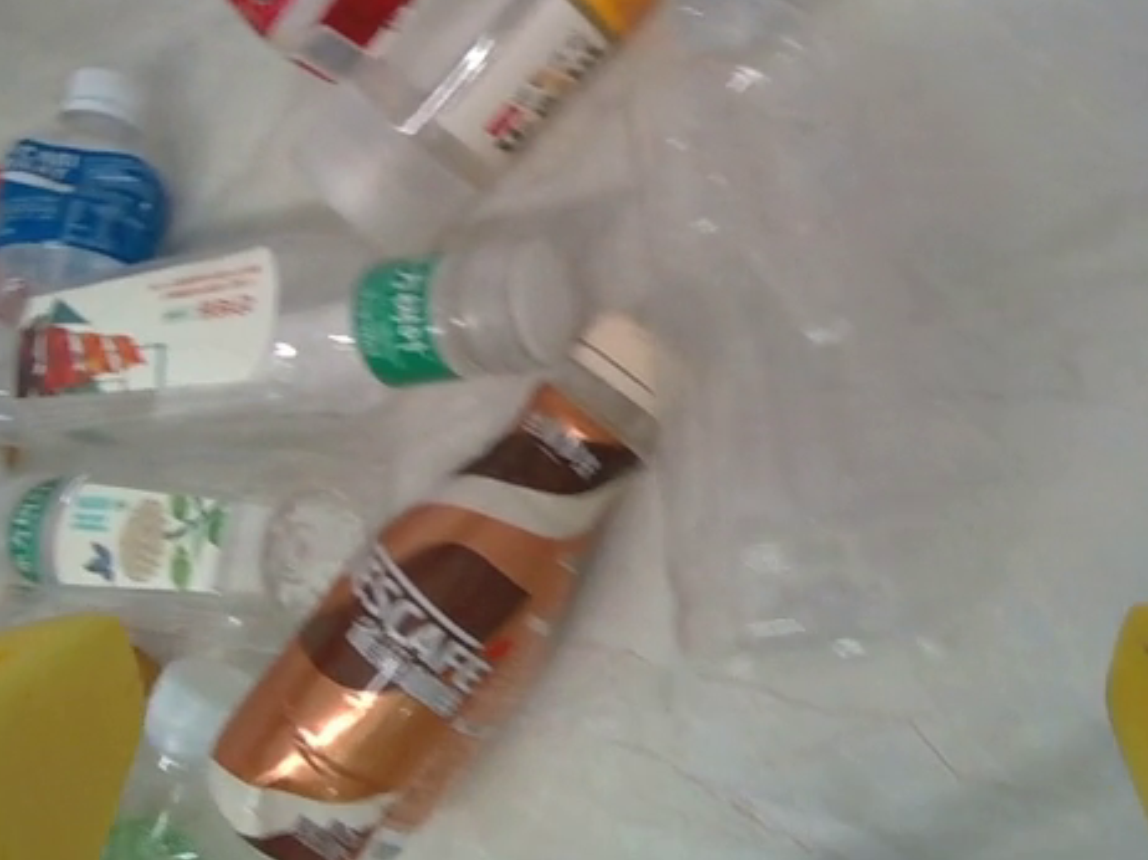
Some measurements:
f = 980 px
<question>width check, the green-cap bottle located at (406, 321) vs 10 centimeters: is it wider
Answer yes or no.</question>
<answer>No</answer>
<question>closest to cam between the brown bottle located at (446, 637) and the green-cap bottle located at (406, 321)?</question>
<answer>It looks like the brown bottle is nearer.</answer>
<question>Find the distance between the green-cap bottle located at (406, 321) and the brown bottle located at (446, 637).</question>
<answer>About 9.0 centimeters.</answer>
